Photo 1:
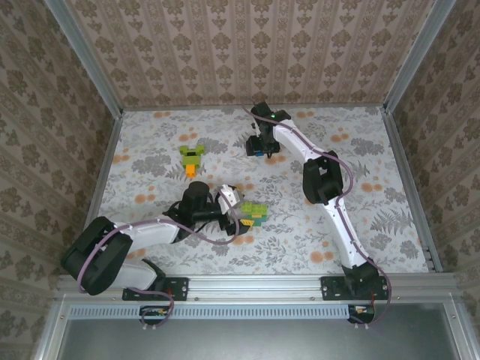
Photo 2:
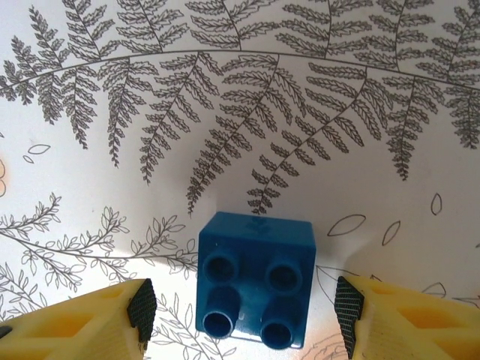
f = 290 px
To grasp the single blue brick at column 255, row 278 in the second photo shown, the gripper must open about 31 millimeters.
